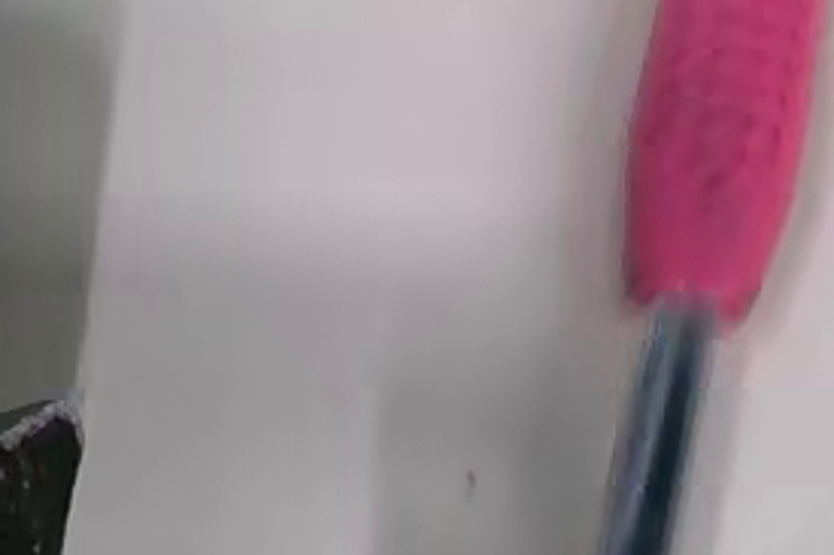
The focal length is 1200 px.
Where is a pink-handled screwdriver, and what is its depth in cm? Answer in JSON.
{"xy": [741, 19], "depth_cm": 15.4}
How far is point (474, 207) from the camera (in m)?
0.156
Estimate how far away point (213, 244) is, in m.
0.155
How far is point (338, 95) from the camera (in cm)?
16.1
